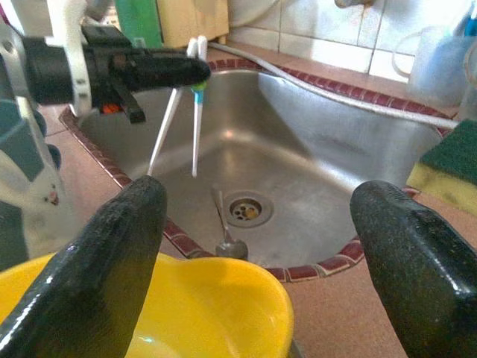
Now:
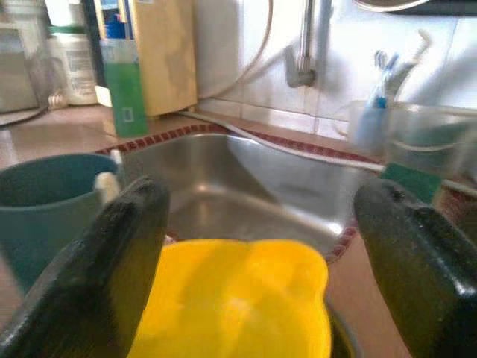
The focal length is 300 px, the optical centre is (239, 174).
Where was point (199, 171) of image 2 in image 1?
[225, 115]
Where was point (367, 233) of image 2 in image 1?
on the gripper
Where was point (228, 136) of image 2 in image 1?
[259, 74]
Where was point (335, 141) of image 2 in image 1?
[393, 83]
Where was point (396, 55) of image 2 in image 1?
out of view
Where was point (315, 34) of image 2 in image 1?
out of view
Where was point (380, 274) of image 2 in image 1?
on the gripper
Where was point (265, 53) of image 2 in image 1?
out of view
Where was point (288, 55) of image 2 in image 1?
out of view
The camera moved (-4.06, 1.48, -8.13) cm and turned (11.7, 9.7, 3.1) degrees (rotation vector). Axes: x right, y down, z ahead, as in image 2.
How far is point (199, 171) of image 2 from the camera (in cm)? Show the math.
Match in image 1: (225, 115)
Lens distortion: small
Without the rotation = (225, 115) rotated by (-11.7, -9.7, -3.1) degrees = (172, 179)
Parallax in x = 172 - 199 = -27 px
Pixels from centre = 172 - 239 = -67 px
Depth = (focal length × move right - pixels from centre × move ahead) / parallax = (300 × (-4.06) - (-67) × (-8.13)) / (-27) = (-1218 - 544.71) / (-27) = -1762.71 / (-27) = 65.3 cm
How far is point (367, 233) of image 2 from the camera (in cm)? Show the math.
Match in image 1: it moves with the camera, so can't triangulate
Depth by eye ≈ 8.9 cm
